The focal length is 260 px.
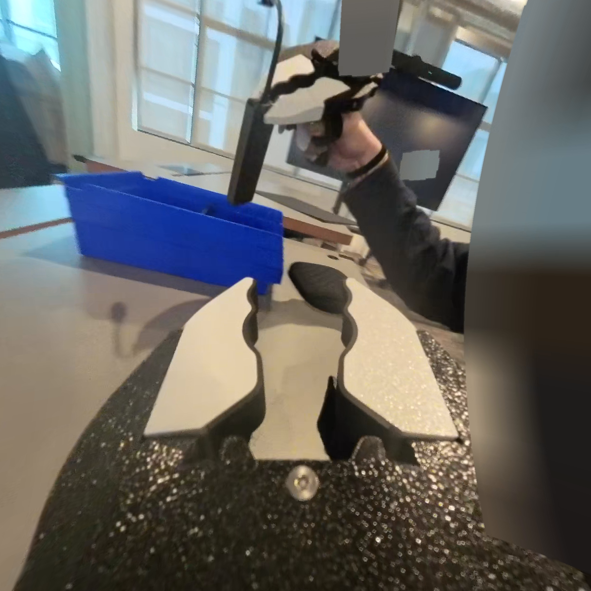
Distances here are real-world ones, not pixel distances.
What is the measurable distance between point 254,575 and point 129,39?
15.750 ft

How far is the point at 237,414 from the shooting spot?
0.220ft

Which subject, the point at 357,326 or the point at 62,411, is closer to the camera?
the point at 357,326

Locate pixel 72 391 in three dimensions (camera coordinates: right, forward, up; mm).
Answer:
(-164, 197, -71)

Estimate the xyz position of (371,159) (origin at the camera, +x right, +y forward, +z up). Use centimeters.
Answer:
(9.7, 33.5, 17.2)

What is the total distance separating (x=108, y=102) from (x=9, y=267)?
4.342m

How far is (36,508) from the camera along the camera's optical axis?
0.136 metres

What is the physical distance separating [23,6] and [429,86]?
4559 millimetres

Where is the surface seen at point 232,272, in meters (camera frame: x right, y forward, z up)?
(-0.093, 0.395, 0.034)

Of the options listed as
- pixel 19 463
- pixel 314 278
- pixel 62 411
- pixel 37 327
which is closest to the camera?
pixel 19 463

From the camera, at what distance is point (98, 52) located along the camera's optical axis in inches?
120.92

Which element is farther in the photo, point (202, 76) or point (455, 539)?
point (202, 76)

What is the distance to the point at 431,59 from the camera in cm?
316.4

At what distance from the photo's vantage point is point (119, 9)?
307.8 centimetres

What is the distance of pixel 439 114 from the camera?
95.04 inches

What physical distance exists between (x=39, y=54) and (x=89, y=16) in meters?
0.663

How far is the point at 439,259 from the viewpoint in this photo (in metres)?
0.378

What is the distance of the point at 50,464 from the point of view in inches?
6.06

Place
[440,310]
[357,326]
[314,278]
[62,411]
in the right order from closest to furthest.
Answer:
[357,326] → [62,411] → [440,310] → [314,278]

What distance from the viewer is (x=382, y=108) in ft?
7.836

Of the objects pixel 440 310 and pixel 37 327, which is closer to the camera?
pixel 37 327

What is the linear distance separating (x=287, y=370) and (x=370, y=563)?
0.243 meters

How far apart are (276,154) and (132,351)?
4072mm
